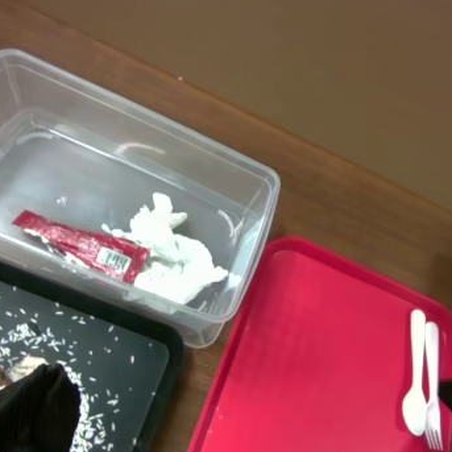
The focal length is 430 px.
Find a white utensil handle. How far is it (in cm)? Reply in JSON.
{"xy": [418, 318], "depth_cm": 57.4}
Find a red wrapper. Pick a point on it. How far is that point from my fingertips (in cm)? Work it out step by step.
Where the fingertips would meet: at (278, 386), depth: about 9.5 cm
Red wrapper: at (107, 253), depth: about 44.3 cm
Ahead = object depth - fingertip depth = 44.3 - 9.5 = 34.8 cm
Right of the fingertips: about -18.1 cm
Down from the fingertips: about -1.5 cm
Total distance = sqrt(ahead^2 + right^2 + down^2) = sqrt(34.8^2 + (-18.1)^2 + (-1.5)^2) = 39.3 cm
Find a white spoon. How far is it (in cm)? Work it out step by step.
Position in the image: (415, 405)
Edges: (414, 310), (414, 434)
Size in pixels = 434 - 310 = 124 px
Physical size: about 15.4 cm
Distance = focal length * physical size / size in pixels = 430 * 15.4 / 124 = 53.4 cm
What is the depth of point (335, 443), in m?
0.48
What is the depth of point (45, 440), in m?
0.08
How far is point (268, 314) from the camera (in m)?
0.51
